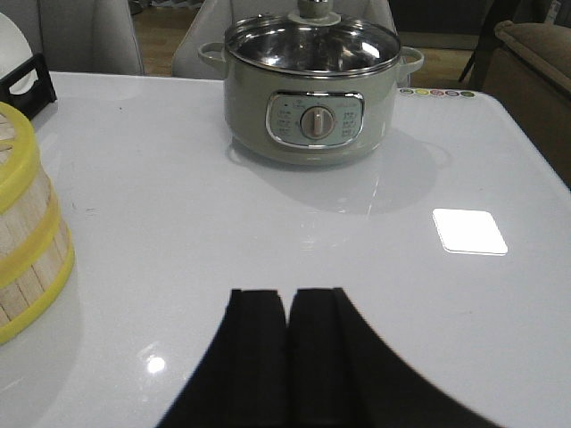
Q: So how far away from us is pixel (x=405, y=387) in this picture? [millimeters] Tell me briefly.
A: In this image, the depth of pixel (x=405, y=387) is roughly 74 mm.
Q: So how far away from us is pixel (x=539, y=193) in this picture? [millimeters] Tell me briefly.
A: In this image, the depth of pixel (x=539, y=193) is roughly 589 mm.
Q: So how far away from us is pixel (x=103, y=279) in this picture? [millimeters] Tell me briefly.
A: In this image, the depth of pixel (x=103, y=279) is roughly 441 mm.
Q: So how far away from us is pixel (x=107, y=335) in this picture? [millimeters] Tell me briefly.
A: In this image, the depth of pixel (x=107, y=335) is roughly 392 mm.
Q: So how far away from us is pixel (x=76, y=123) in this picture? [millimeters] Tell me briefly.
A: In this image, the depth of pixel (x=76, y=123) is roughly 684 mm.
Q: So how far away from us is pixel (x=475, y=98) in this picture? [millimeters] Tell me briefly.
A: In this image, the depth of pixel (x=475, y=98) is roughly 813 mm.
